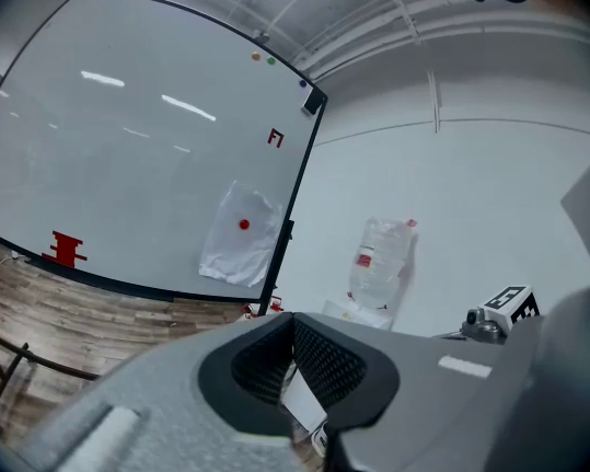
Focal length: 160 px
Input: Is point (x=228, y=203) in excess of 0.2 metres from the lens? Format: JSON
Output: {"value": true}
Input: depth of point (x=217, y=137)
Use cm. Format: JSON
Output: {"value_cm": 40.3}
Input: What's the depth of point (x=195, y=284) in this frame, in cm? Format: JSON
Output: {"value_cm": 44.1}
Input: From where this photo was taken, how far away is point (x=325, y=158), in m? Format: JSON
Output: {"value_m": 1.614}
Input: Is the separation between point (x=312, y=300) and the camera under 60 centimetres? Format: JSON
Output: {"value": false}
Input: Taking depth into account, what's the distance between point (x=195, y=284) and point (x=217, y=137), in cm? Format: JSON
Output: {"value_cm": 43.7}
